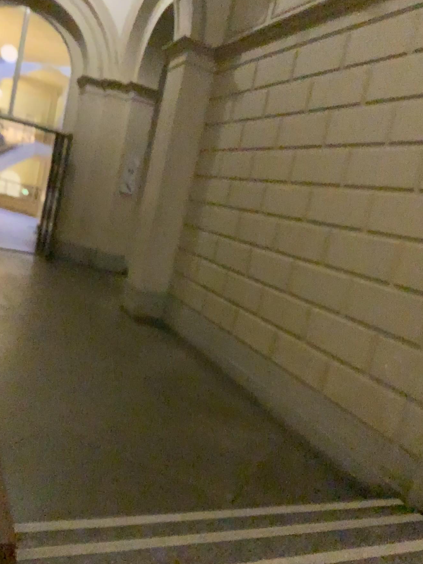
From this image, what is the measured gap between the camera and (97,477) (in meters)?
2.51

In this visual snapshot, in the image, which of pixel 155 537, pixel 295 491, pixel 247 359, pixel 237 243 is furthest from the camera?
pixel 237 243

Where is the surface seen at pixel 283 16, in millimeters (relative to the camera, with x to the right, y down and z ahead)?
(626, -2299, 4487)

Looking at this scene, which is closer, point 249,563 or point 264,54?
point 249,563

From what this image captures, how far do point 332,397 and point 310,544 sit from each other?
58.6 inches

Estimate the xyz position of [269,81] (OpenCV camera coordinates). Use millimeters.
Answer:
(511, -1773, 4585)

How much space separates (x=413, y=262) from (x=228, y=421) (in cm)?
165

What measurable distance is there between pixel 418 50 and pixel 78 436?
298 centimetres

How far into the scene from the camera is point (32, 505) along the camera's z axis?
7.07ft

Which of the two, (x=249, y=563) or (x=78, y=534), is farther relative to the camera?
(x=78, y=534)

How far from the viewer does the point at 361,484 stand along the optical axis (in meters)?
2.93

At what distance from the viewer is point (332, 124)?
3.73 m

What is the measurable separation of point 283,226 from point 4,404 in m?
2.37

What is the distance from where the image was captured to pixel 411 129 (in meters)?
3.04

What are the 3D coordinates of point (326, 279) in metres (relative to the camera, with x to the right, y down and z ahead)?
(0.79, -0.02, 3.55)

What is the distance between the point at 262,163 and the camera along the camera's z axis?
4522 millimetres

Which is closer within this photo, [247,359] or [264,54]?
[247,359]

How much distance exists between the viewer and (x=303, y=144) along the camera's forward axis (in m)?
4.01

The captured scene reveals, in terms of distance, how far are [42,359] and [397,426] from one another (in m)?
2.60

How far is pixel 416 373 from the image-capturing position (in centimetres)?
277

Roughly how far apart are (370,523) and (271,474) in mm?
908

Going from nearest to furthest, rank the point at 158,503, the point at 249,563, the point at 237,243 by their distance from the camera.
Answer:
1. the point at 249,563
2. the point at 158,503
3. the point at 237,243

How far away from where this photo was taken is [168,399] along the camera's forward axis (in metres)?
3.76
